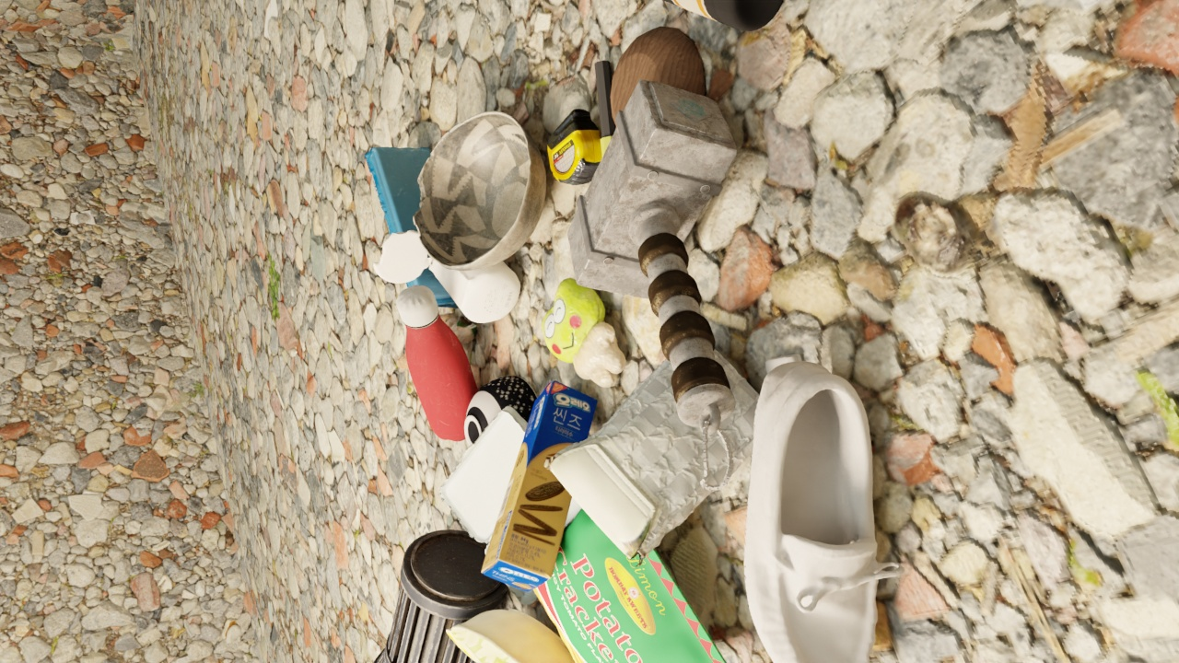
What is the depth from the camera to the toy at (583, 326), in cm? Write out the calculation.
Edges: (541, 324), (625, 362)
Actual size across the line of sight: about 9.5 cm
Apparent size = sqrt((625 - 541)^2 + (362 - 324)^2) = 92 px
Focal length: about 850 px
Depth = focal length * actual size / apparent size = 850 * 9.5 / 92 = 87.8 cm
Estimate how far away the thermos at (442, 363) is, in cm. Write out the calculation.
Edges: (413, 286), (462, 440)
Actual size across the line of sight: about 19.7 cm
Apparent size = sqrt((462 - 413)^2 + (440 - 286)^2) = 162 px
Depth = focal length * actual size / apparent size = 850 * 19.7 / 162 = 103.4 cm
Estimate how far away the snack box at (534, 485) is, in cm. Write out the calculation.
Edges: (575, 389), (511, 586)
Actual size across the line of sight: about 20.9 cm
Apparent size = sqrt((575 - 511)^2 + (586 - 389)^2) = 207 px
Depth = focal length * actual size / apparent size = 850 * 20.9 / 207 = 85.8 cm
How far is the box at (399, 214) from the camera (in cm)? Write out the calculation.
Edges: (414, 148), (440, 306)
Actual size across the line of sight: about 21.0 cm
Apparent size = sqrt((440 - 414)^2 + (306 - 148)^2) = 160 px
Depth = focal length * actual size / apparent size = 850 * 21.0 / 160 = 111.6 cm
